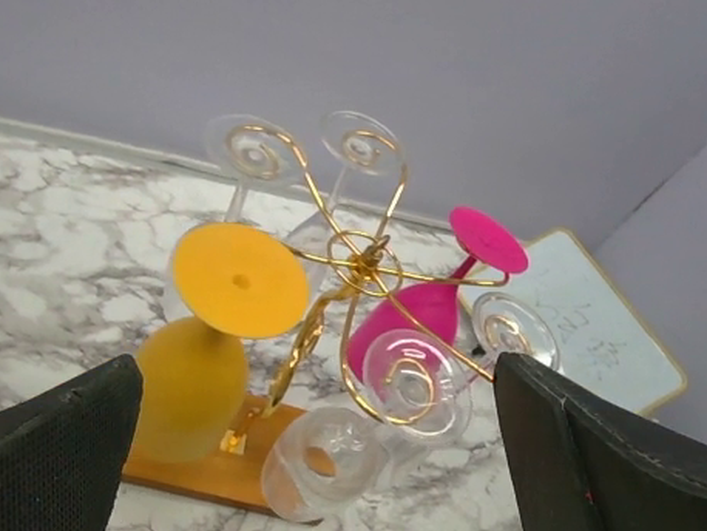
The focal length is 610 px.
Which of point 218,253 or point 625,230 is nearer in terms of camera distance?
point 218,253

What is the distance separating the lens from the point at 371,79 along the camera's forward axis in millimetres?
842

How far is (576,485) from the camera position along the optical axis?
9.9cm

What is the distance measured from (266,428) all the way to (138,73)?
0.478 m

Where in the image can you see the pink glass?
(419, 315)

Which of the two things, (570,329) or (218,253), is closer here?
(218,253)

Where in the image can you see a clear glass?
(328, 456)

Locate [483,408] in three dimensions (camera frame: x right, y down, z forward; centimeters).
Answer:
(17.9, 19.6, 82.4)

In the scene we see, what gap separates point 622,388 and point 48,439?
0.863m

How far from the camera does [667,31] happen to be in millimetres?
861

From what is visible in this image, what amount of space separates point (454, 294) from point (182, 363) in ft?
0.787

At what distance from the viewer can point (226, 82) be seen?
31.90 inches

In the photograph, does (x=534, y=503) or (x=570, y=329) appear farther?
(x=570, y=329)

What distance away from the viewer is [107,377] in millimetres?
125

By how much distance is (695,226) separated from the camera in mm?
1042

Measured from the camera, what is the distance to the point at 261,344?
28.62 inches

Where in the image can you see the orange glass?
(201, 346)

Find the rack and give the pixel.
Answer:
(351,258)

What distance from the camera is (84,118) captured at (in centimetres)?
81.5

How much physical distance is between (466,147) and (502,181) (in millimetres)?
113

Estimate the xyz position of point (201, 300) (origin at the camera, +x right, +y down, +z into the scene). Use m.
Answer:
(-0.075, 0.017, 0.299)
